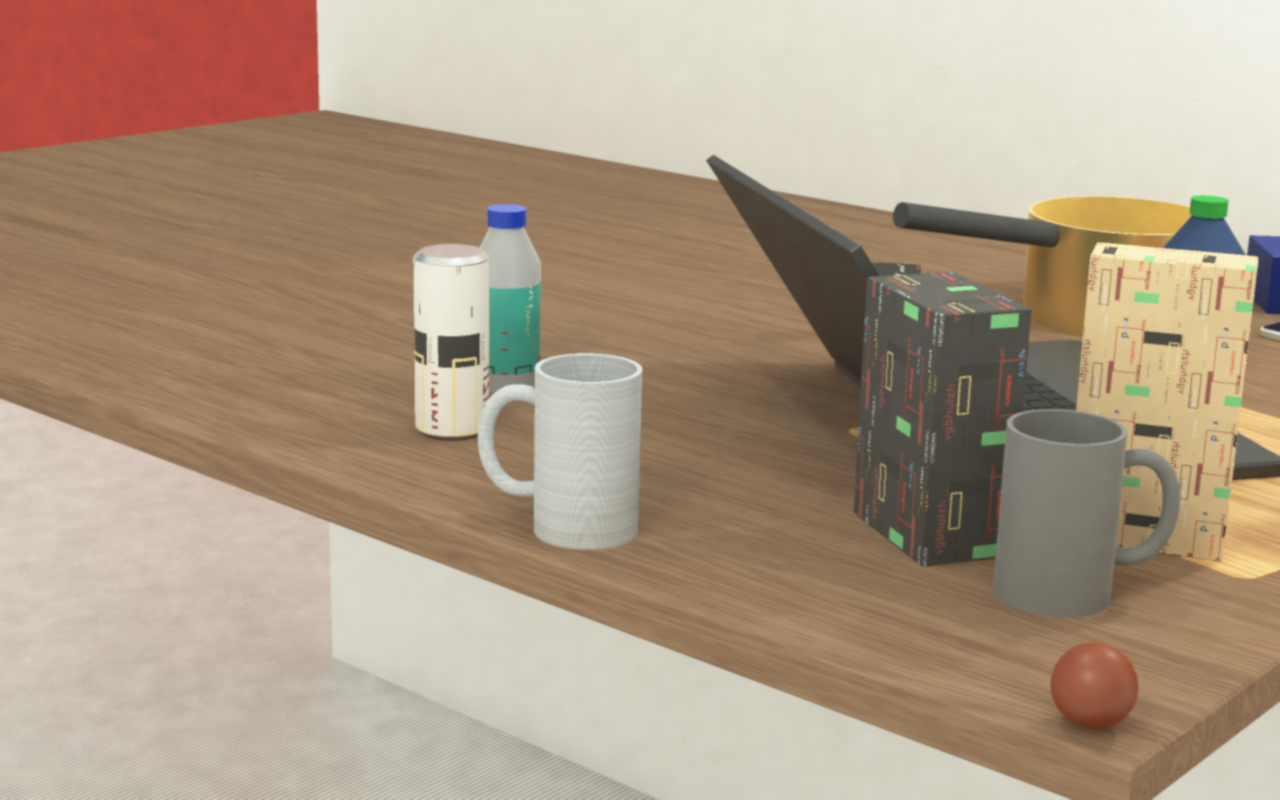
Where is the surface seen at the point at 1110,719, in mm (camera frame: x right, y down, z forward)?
(234, 159, 983)

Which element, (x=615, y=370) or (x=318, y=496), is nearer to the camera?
(x=615, y=370)

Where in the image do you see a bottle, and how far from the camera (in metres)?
(512, 298), 1.509 metres

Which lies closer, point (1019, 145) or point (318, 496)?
point (318, 496)

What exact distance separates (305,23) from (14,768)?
2812mm

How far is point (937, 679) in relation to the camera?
1053mm

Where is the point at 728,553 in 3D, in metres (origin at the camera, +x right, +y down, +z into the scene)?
(0.055, 0.095, 1.220)

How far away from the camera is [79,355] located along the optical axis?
160.4 cm

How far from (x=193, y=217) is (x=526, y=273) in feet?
2.406

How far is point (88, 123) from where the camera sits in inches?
222.44

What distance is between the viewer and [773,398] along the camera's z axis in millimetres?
1536

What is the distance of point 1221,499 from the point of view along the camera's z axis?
121.4 centimetres

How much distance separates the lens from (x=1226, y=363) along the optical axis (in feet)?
3.907

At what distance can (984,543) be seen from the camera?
1216 mm

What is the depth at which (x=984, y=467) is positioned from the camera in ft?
3.937

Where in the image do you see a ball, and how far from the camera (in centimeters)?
(1094, 686), 97.8 centimeters

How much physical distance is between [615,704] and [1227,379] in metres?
1.618

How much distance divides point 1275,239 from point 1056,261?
0.914 feet

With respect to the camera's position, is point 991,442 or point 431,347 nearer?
point 991,442
